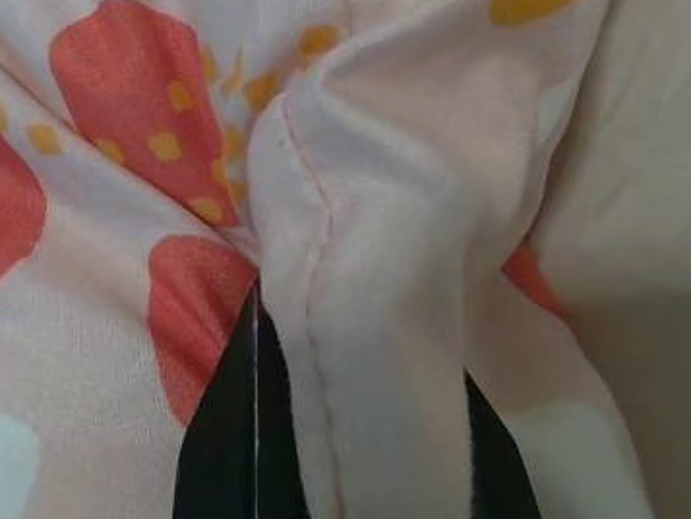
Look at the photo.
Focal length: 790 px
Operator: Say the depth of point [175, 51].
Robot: Approx. 4.1 inches.
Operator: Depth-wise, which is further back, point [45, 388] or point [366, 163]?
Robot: Point [45, 388].
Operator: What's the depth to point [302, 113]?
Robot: Approx. 2.9 inches.
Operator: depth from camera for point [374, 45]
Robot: Approx. 2.9 inches.
